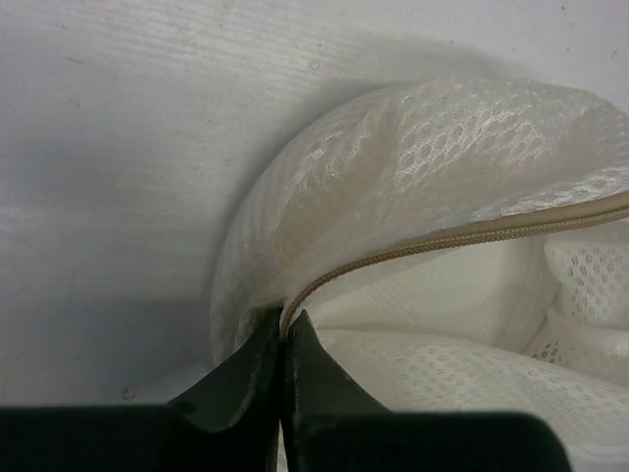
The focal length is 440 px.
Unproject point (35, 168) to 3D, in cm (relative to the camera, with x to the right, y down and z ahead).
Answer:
(-6.8, -1.7, 10.8)

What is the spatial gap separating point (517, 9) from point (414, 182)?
0.257ft

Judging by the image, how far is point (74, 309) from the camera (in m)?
0.12

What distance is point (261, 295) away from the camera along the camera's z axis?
0.14 meters

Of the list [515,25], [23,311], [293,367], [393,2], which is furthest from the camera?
[515,25]

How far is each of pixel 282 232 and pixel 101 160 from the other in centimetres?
5.3

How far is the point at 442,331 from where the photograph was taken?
183 millimetres

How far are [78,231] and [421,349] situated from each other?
4.91 inches

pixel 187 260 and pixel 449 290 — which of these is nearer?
pixel 187 260

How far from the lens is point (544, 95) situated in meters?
0.16

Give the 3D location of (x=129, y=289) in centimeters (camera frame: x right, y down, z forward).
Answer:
(-5.3, 1.5, 12.6)

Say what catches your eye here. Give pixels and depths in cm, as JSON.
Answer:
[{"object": "tan zipper", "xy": [457, 239], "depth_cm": 15.1}]

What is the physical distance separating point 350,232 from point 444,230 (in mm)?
33

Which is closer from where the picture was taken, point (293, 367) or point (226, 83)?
point (293, 367)

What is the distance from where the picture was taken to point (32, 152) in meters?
0.11

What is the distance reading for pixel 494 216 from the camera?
5.89 inches

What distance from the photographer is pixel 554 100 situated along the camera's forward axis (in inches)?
6.18

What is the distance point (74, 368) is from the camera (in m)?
0.13
